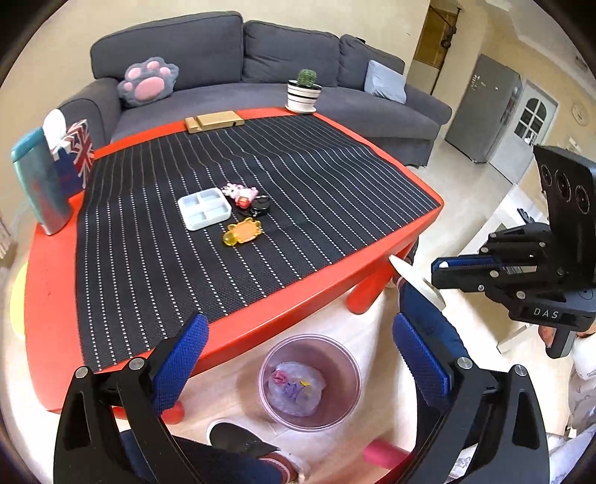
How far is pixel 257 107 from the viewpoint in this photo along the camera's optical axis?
662 millimetres

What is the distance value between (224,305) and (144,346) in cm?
8.7

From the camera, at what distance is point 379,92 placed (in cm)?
126.1

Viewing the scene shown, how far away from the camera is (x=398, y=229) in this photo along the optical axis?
309 mm

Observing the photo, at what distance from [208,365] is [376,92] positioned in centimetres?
173.7

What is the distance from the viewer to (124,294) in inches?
6.99

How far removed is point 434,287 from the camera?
150mm

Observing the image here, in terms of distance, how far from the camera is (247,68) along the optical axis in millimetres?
927

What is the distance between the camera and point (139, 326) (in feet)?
0.538

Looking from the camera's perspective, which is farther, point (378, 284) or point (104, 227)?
point (378, 284)

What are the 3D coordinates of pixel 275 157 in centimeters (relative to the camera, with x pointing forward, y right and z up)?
(36.4, -4.2, 16.1)

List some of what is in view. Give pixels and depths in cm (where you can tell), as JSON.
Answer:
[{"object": "translucent pinkish round bin", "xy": [345, 367], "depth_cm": 46.2}, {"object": "black woven mat", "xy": [242, 209], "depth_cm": 27.7}, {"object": "crumpled clear plastic bag", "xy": [296, 387]}]

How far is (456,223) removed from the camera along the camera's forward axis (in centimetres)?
123.6

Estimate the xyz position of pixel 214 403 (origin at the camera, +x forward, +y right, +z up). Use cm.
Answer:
(48.7, -23.1, -40.8)

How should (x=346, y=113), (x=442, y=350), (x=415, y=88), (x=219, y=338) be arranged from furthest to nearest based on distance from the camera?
(x=415, y=88) > (x=346, y=113) > (x=219, y=338) > (x=442, y=350)

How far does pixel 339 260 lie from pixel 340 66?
5.043 ft

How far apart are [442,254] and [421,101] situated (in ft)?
4.223

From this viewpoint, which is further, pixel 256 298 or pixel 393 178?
pixel 393 178
